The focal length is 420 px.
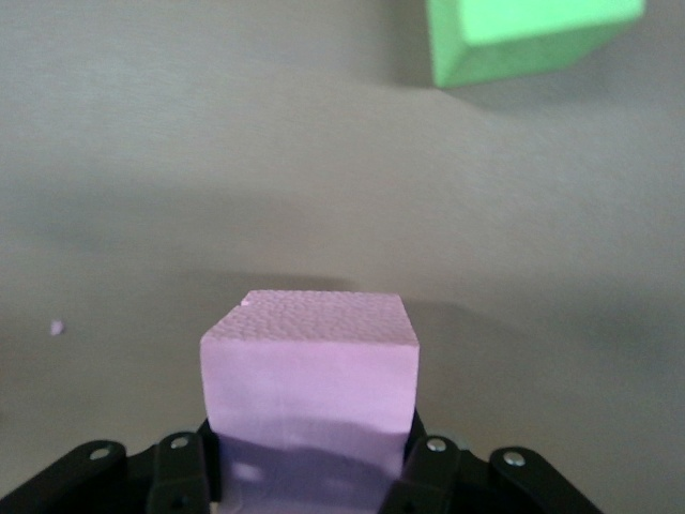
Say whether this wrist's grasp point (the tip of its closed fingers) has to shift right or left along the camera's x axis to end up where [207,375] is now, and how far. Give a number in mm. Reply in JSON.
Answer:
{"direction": "left", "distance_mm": 29}

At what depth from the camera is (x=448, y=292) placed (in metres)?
0.21

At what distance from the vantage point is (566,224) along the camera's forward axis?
0.682ft

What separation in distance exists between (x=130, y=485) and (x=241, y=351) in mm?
42

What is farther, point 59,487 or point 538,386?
point 538,386

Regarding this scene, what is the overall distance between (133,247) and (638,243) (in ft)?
0.85

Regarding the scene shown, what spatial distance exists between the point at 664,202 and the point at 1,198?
0.34m

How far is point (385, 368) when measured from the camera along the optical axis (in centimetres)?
11.4

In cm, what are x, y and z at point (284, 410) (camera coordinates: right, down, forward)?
(-1.8, 4.3, 11.8)

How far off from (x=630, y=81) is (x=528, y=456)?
0.19 metres

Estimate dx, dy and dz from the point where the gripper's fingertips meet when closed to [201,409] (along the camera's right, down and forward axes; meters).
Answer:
(-0.070, 0.020, 0.066)

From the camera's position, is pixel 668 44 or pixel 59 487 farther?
pixel 668 44

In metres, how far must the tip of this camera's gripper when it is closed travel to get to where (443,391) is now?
0.09

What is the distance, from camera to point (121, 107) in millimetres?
206

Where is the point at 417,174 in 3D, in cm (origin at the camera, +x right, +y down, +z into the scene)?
(3.6, -4.4, 20.6)

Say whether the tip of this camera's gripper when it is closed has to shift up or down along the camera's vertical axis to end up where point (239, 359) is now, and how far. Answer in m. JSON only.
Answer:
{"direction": "up", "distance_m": 0.035}

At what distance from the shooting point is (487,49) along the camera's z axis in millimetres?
148

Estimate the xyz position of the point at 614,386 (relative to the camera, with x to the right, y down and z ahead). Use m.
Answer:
(0.144, 0.067, 0.220)

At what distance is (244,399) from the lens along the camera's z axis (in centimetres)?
11.8

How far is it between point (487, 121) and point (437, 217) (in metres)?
0.05

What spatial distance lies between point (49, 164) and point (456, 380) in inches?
9.48

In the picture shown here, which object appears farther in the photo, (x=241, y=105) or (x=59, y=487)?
(x=241, y=105)

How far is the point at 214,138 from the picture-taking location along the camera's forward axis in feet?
0.68

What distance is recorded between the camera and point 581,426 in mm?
224

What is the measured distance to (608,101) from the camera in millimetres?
198
